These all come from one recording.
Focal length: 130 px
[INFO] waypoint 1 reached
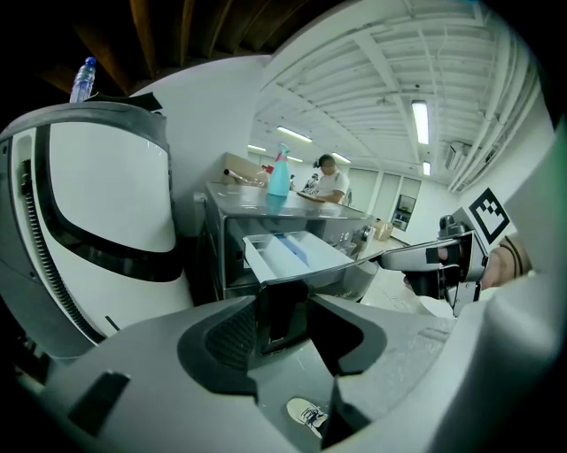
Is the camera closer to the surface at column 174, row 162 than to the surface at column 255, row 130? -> yes
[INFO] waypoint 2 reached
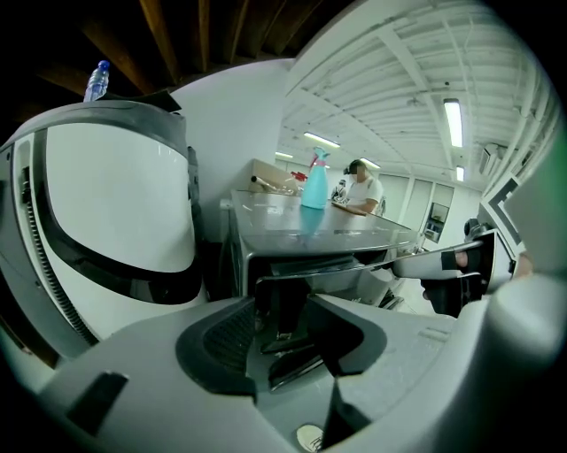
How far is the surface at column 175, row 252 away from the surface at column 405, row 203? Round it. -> 6.4 m
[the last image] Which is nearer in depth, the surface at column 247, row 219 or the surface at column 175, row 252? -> the surface at column 247, row 219
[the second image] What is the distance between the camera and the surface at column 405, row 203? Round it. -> 4.1 m
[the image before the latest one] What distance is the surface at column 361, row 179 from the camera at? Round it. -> 5.1 m
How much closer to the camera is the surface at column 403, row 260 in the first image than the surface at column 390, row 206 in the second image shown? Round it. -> 4.4 m
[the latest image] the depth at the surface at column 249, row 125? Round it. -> 1.2 m
